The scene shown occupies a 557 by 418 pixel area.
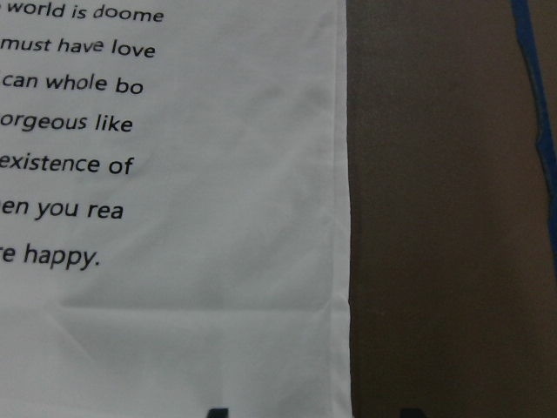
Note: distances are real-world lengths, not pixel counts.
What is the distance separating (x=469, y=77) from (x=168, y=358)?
20.4 centimetres

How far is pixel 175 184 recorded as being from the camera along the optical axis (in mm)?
194

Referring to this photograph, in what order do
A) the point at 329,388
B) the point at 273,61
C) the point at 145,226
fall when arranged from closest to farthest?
the point at 329,388, the point at 145,226, the point at 273,61

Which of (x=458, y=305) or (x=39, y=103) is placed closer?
(x=458, y=305)

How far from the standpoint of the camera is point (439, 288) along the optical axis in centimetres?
18.3

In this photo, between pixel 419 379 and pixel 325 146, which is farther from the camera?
pixel 325 146

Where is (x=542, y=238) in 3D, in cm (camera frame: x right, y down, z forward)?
(12.5, 1.4, 19.0)

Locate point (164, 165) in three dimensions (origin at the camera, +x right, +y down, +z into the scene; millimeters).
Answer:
(-56, -20, 196)

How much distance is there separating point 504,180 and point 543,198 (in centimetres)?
2.0

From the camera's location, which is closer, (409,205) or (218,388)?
(218,388)

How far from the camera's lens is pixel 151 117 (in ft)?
0.66

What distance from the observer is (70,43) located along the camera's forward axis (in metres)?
0.21

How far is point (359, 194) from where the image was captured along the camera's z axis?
0.20 m

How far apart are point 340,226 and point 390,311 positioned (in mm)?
44

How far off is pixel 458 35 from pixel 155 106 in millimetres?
169

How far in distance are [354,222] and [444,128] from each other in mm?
70

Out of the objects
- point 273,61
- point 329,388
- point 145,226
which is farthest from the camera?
point 273,61

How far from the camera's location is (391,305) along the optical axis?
0.591 feet

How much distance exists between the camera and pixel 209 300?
179mm

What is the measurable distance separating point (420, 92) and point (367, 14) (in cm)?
5.6

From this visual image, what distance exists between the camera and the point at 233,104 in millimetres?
207

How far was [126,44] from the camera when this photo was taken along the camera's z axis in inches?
8.42

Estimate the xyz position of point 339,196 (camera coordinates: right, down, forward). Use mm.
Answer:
(29, -5, 194)
